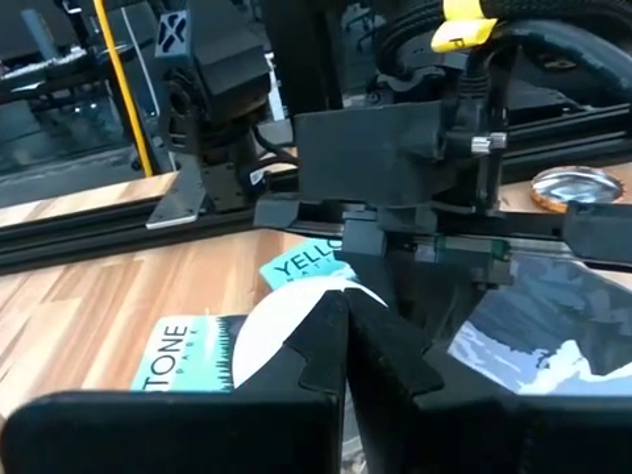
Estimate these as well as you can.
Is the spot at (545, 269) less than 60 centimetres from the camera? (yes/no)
yes
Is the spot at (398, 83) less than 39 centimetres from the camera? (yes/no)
yes
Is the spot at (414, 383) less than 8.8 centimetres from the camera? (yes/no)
yes
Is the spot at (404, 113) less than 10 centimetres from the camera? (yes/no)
no
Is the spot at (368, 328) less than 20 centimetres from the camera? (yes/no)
yes
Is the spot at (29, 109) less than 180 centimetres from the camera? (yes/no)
no
